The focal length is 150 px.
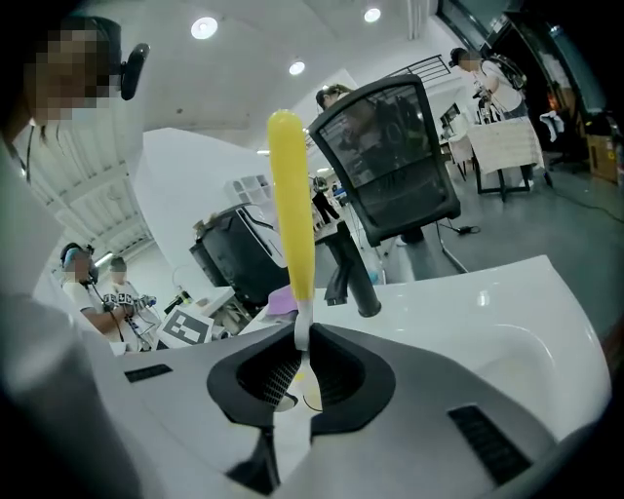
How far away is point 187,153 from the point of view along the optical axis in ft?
6.404

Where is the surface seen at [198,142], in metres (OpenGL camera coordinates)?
(-2.233, 2.154, -2.149)

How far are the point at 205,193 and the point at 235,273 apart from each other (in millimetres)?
1803

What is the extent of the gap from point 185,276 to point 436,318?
1.953 m

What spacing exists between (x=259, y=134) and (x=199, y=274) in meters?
6.536

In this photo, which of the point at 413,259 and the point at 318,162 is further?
the point at 318,162

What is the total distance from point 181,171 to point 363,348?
123.10 inches

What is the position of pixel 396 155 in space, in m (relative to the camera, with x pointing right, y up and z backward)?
(0.351, 0.381, -0.485)

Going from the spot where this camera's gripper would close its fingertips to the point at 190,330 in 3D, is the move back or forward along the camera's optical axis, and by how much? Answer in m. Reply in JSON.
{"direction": "forward", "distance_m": 0.038}

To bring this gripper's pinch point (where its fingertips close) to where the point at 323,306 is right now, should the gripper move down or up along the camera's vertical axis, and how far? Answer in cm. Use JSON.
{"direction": "down", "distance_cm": 8.4}

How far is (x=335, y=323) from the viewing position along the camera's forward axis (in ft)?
0.915

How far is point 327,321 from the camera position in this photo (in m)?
0.296

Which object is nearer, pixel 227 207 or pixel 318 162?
pixel 227 207

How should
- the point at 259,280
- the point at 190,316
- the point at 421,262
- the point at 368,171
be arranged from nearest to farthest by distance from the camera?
the point at 190,316 < the point at 368,171 < the point at 421,262 < the point at 259,280

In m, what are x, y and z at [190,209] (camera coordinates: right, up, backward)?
(-1.833, 0.628, -1.871)

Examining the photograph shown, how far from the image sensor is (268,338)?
79 mm

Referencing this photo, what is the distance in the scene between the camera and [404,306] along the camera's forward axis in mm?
218

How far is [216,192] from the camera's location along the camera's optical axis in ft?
7.541

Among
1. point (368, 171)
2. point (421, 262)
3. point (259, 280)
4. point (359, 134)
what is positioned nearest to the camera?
point (359, 134)

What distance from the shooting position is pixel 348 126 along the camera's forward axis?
0.440 metres

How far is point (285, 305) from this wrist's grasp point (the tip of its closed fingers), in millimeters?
294

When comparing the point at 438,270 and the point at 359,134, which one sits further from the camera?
the point at 438,270

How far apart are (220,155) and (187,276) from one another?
258.1cm

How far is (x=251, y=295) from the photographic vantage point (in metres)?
1.344

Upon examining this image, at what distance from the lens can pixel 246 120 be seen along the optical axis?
4.479m

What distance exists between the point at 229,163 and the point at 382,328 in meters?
3.579

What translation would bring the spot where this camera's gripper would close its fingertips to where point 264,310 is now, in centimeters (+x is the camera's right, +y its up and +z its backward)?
(-14.3, -15.0, -35.4)
